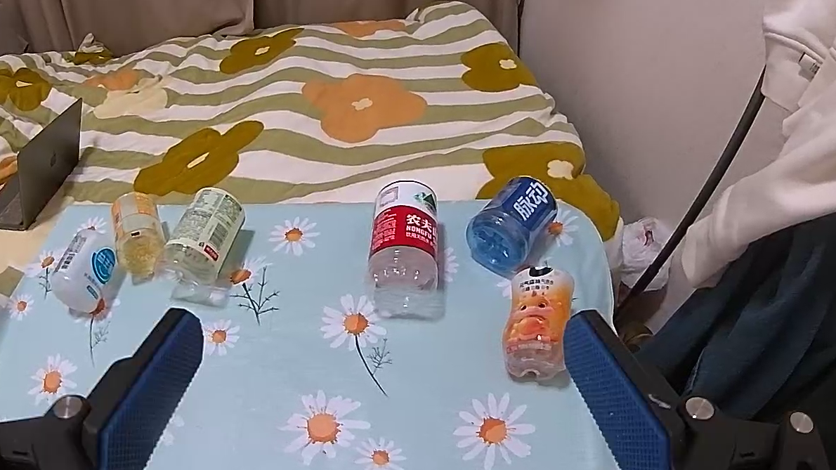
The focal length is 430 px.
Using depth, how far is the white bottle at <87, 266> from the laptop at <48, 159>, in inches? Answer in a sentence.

Going straight from the white bottle at <87, 266> to the laptop at <48, 159> covers 25.4 in.

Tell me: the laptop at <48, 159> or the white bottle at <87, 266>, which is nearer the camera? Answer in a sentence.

Comparing the laptop at <48, 159> and the white bottle at <87, 266>, the smaller distance from the camera belongs to the white bottle.

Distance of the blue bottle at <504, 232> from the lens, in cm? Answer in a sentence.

The blue bottle at <504, 232> lies at roughly 38.5 cm from the camera.

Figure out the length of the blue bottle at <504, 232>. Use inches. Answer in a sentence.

Along its longest axis, the blue bottle at <504, 232> measures 4.0 in.

